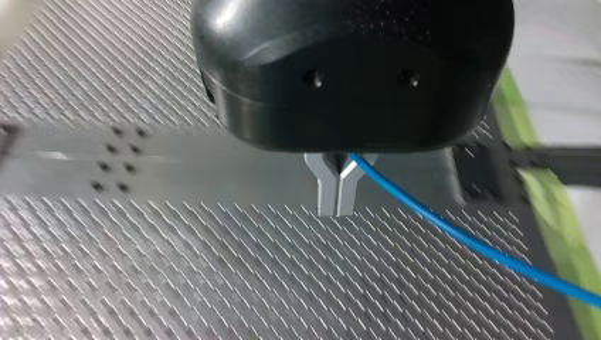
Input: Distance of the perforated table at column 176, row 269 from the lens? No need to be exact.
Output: 463 mm.
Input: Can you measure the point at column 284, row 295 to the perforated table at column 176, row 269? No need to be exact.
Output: 119 mm.
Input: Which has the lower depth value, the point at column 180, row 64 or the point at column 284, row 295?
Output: The point at column 284, row 295.
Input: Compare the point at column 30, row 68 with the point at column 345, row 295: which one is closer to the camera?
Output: The point at column 345, row 295.
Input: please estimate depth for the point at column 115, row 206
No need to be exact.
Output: 505 mm.
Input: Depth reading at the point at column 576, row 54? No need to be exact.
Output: 743 mm.
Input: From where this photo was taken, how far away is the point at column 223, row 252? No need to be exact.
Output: 478 mm.
